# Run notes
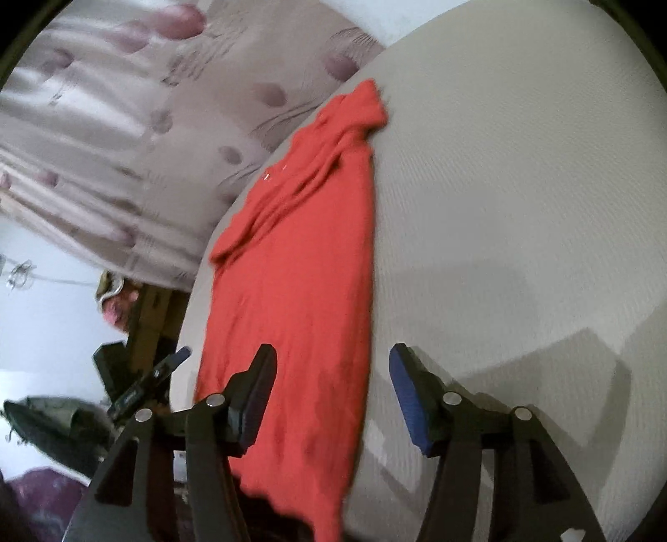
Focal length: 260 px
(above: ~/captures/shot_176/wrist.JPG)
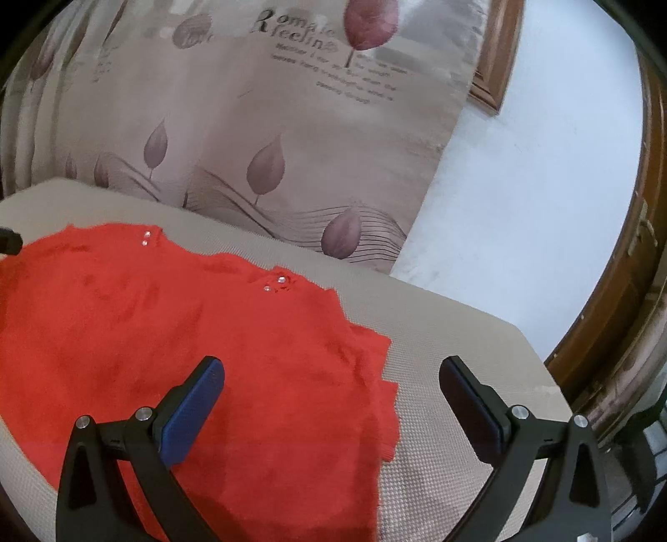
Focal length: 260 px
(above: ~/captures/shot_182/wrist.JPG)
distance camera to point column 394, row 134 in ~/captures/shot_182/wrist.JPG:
29.9cm
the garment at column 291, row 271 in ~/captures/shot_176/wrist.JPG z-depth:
22.4cm
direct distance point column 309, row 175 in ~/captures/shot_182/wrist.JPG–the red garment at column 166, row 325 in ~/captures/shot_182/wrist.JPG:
26.4cm
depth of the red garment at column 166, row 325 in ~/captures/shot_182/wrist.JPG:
16.2cm
